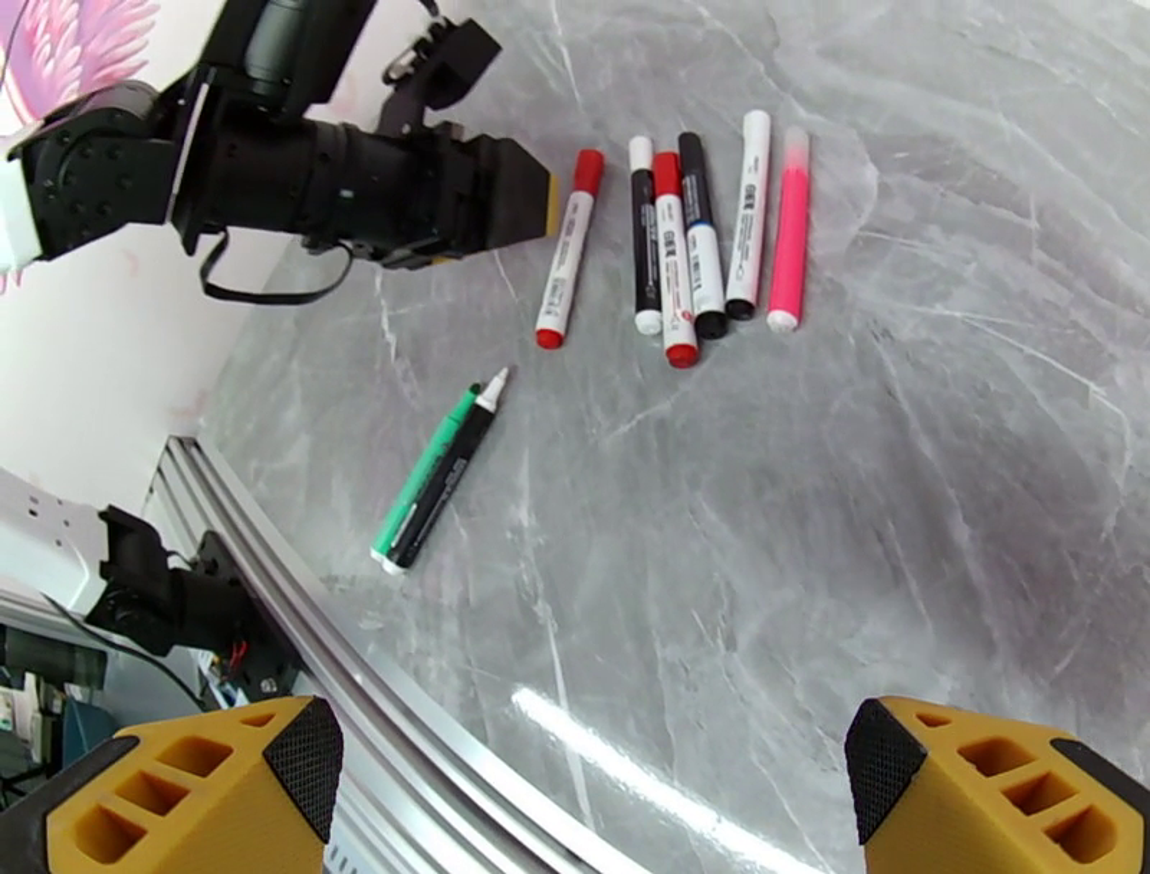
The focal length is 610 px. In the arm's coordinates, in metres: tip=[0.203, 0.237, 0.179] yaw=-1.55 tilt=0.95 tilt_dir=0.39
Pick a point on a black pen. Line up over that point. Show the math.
Black pen: pixel (450, 472)
Where the gripper would land: (783, 691)
Error right in the image ≈ -0.175 m
Error up in the image ≈ 0.124 m
Image right, in the arm's axes = (cos(yaw), sin(yaw)) = (cos(-1.55), sin(-1.55)) = (0.021, -1.000)
Image up, in the arm's axes = (-sin(yaw), cos(yaw)) = (1.000, 0.021)
Move = error right * image right + error up * image up = -0.175 * (0.021, -1.000) + 0.124 * (1.000, 0.021) = (0.120, 0.178) m
Goal = tip + move = (0.203, 0.237) + (0.120, 0.178) = (0.323, 0.415) m
Length of the move = sqrt(0.120^2 + 0.178^2) = 0.215 m
Lined up before moving (within 0.02 m)? 0.215 >= 0.02, so no
